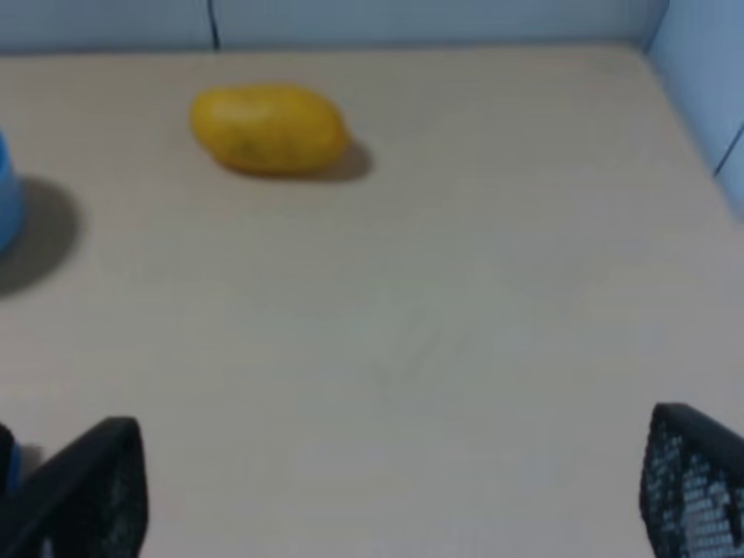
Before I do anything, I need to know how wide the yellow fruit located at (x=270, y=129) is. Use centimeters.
Looks like 6.6 cm.
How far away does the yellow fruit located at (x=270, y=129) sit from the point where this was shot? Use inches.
Its depth is about 20.0 in.
